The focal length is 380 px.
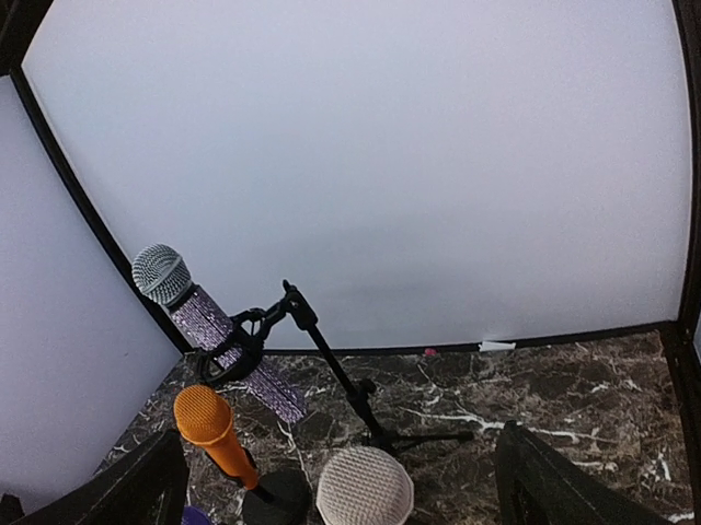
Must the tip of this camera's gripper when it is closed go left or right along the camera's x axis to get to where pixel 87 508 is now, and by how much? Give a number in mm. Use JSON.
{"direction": "left", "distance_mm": 51}

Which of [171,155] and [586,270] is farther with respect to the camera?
[171,155]

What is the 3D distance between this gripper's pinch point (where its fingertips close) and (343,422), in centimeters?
52.8

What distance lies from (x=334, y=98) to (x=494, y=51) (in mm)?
213

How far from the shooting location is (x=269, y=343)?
2.767 ft

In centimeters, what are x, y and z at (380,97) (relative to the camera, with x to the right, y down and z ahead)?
(5.1, -20.9, 44.1)

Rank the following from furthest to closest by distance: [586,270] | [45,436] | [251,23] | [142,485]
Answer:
[45,436] → [586,270] → [251,23] → [142,485]

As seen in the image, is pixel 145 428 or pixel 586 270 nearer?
pixel 586 270

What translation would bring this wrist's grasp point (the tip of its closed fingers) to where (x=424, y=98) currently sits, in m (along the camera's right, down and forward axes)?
(0.102, -0.253, 0.328)

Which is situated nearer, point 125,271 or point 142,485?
point 142,485

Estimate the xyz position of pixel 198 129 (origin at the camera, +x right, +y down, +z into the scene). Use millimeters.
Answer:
(-236, -223, 569)

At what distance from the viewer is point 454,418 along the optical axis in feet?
1.641

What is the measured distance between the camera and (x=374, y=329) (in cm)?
69.7

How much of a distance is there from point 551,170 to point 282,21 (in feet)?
1.295

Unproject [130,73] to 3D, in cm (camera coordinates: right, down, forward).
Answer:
(-37.7, -34.1, 54.3)

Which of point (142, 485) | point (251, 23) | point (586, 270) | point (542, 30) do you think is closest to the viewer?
point (142, 485)

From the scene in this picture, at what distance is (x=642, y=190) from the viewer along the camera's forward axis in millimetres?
370

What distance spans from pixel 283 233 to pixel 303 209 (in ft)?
0.235

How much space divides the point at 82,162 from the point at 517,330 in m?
1.004

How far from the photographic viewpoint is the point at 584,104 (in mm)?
348

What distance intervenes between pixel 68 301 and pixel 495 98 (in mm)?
978

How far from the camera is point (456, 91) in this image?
402 millimetres

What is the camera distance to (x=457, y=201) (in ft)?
1.597

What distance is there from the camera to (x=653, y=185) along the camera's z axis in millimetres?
359

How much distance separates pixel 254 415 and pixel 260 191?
0.418 metres

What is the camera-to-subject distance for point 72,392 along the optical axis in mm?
723

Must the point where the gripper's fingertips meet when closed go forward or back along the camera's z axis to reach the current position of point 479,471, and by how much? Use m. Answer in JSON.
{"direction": "forward", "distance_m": 0.317}
